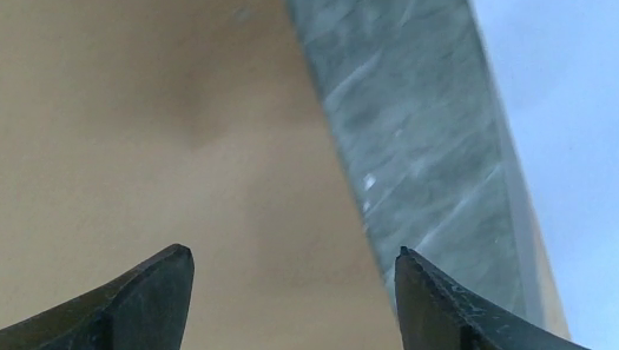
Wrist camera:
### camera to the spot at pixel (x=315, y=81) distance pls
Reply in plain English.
The spot at pixel (x=315, y=81) lies at roughly 175 mm from the camera.

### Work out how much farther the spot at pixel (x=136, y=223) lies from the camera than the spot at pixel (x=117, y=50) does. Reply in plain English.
Compared with the spot at pixel (x=117, y=50), the spot at pixel (x=136, y=223) is farther from the lens by 31 mm.

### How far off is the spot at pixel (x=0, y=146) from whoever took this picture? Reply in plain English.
From the viewpoint of this photo, the spot at pixel (x=0, y=146) is 173 mm away.

